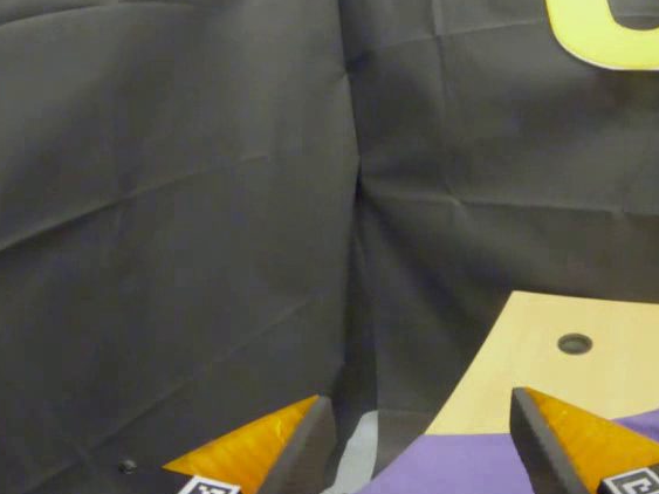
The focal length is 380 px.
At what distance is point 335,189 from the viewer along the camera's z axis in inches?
57.17

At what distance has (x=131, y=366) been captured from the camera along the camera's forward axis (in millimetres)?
1019

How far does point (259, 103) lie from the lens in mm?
1173

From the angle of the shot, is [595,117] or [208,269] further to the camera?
[208,269]

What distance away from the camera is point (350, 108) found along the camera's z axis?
55.77 inches

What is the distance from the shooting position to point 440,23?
1.006 meters

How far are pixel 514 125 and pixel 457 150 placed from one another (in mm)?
219

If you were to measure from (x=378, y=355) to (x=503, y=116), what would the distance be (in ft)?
4.408

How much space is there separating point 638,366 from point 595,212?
1.763ft

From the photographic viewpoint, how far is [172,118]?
1008 mm

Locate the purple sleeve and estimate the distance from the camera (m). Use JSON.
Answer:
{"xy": [441, 479], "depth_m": 0.540}

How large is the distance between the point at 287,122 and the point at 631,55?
113.7cm

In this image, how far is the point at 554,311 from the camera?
0.961 meters

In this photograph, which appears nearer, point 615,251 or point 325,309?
point 615,251

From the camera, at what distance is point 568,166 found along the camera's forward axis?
90.9cm

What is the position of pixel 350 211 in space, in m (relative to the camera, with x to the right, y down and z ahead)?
(0.084, -0.165, 1.524)

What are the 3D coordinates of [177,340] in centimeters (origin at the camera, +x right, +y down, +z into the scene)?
(-51.1, 34.0, 112.5)
